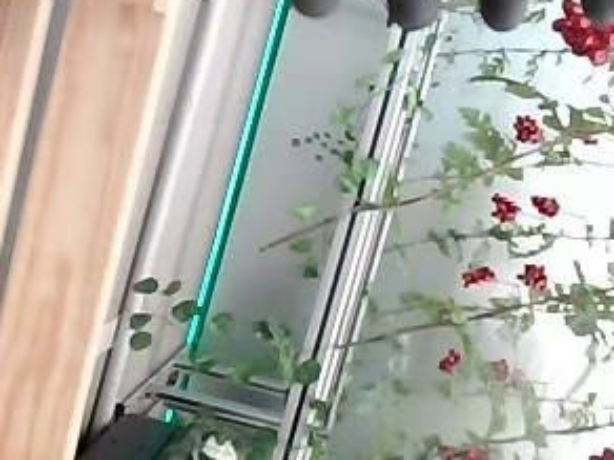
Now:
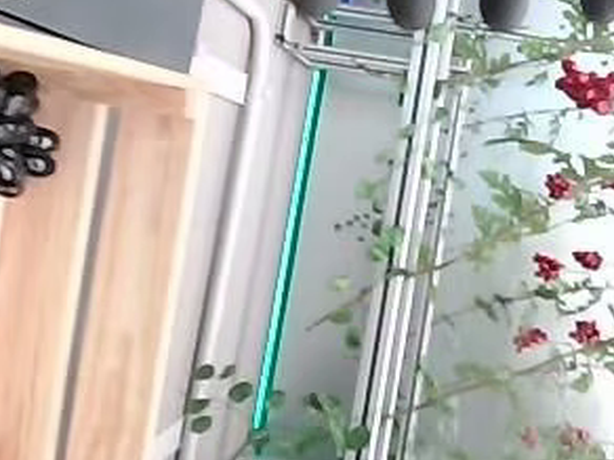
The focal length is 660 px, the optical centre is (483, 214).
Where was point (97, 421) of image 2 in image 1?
[25, 350]
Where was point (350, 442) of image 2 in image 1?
[298, 375]
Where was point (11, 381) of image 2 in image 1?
out of view
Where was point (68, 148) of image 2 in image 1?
[3, 28]
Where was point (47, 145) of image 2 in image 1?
out of view
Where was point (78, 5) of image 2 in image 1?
out of view
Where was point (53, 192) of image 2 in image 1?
out of view
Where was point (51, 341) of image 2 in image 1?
out of view
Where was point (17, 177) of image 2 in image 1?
out of view
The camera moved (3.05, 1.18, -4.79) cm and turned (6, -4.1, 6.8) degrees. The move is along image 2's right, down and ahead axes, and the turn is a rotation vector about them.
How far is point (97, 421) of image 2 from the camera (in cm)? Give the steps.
In image 1: (25, 350)
Lens distortion: too large to triangulate
Estimated depth: about 42.9 cm
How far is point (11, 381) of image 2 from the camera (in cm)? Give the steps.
In image 1: out of view, so can't triangulate
Estimated depth: about 42.5 cm
